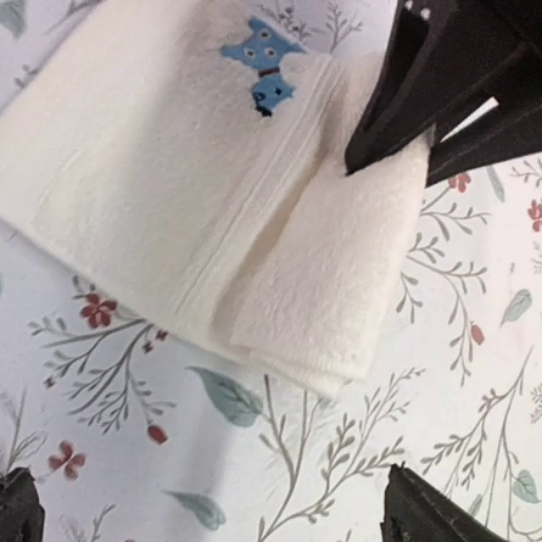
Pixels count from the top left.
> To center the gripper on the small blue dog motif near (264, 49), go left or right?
right
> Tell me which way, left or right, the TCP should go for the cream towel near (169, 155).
left
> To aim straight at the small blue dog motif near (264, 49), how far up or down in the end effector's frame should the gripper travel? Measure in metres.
0.112 up
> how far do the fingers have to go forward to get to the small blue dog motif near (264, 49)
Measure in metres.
0.129
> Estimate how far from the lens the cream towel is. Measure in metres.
0.157
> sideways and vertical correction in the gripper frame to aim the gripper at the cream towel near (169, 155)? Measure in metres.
0.017 left, 0.066 up
